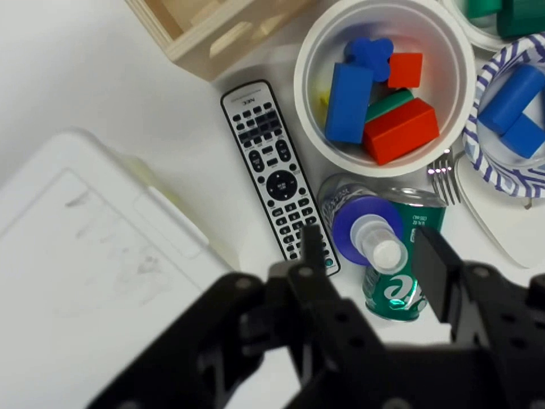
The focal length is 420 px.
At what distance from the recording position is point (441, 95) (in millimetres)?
375

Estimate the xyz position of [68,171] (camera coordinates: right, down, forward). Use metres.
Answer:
(-0.150, -0.025, 0.316)

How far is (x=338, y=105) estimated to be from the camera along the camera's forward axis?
1.135 ft

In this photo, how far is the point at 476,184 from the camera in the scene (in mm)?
422

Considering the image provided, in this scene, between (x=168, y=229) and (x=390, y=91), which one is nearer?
(x=168, y=229)

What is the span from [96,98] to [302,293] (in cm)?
37.8

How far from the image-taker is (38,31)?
408 millimetres

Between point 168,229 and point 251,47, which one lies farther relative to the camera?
point 251,47

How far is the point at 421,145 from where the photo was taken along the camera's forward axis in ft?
1.22

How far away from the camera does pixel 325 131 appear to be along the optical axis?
14.90 inches

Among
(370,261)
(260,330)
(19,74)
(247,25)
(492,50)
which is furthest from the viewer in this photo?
(19,74)

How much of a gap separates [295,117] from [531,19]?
8.91 inches

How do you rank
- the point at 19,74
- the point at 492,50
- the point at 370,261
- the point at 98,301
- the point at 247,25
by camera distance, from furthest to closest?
the point at 19,74, the point at 492,50, the point at 98,301, the point at 247,25, the point at 370,261

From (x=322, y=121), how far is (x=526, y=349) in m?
0.32

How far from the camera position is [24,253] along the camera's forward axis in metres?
0.33

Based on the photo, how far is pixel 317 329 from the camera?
93 millimetres

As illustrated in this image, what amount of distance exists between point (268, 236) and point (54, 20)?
0.29 metres

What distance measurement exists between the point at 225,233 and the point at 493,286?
34.8 centimetres

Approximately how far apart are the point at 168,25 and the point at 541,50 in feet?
1.09

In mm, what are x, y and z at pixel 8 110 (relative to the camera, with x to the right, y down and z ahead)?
(-260, -93, 423)

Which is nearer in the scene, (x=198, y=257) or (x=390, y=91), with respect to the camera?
(x=198, y=257)

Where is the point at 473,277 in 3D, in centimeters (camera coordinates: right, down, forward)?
(6.0, 2.2, 12.1)

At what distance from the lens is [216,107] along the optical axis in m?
0.42
